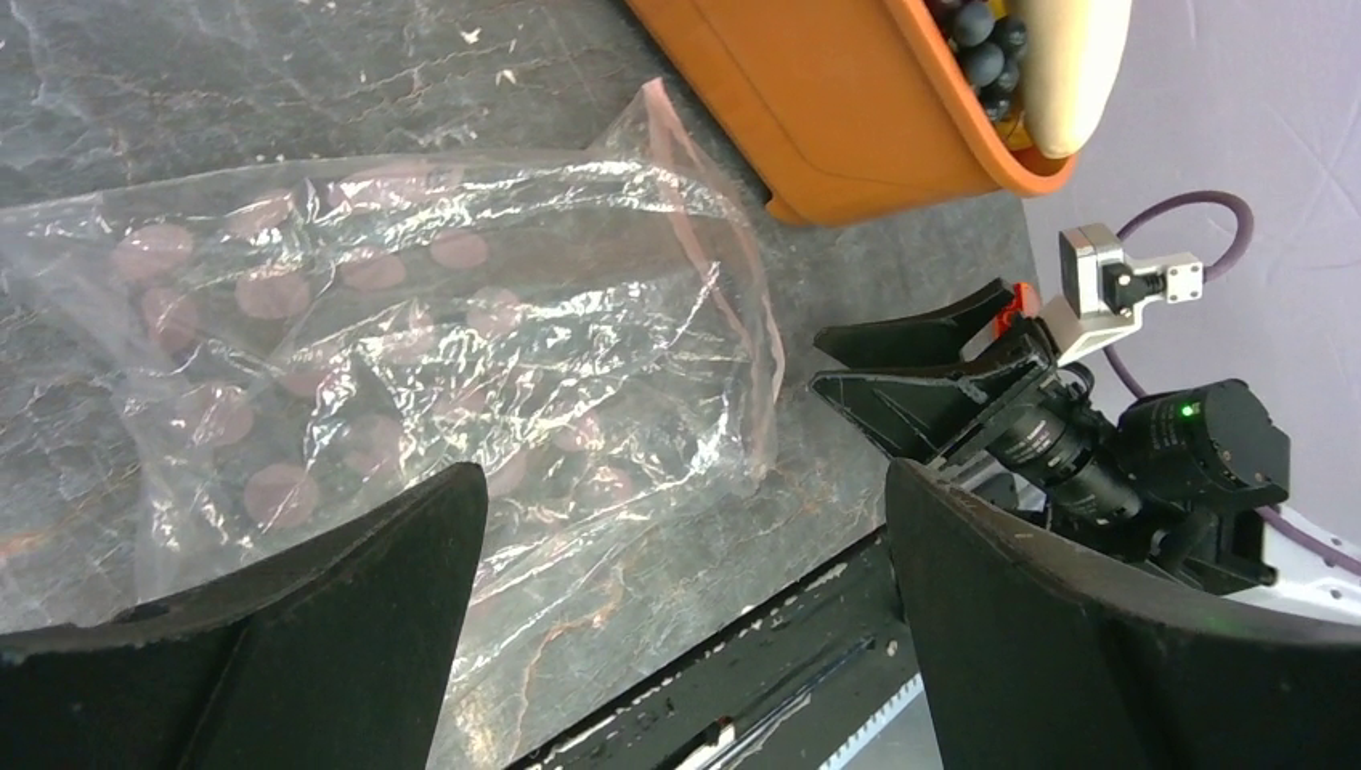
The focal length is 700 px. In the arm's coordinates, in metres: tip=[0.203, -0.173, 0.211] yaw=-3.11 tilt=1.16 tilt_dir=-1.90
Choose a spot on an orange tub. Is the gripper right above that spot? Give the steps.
Orange tub: at (828, 84)
Going straight down, the gripper lands at: (395, 484)
Error right in the picture ≈ 0.176 m
Error up in the picture ≈ 0.209 m
Picture right, in the arm's axes = (cos(yaw), sin(yaw)) = (cos(-3.11), sin(-3.11)) = (-1.000, -0.032)
Picture up, in the arm's axes = (-sin(yaw), cos(yaw)) = (0.032, -1.000)
Move = error right × picture right + error up × picture up = 0.176 × (-1.000, -0.032) + 0.209 × (0.032, -1.000) = (-0.169, -0.215) m
Target = tip + move = (0.203, -0.173) + (-0.169, -0.215) = (0.034, -0.388) m
Distance to move = √((-0.169)² + (-0.215)²) = 0.273 m
Lined up (within 0.02 m)? 0.273 ≥ 0.02, so no
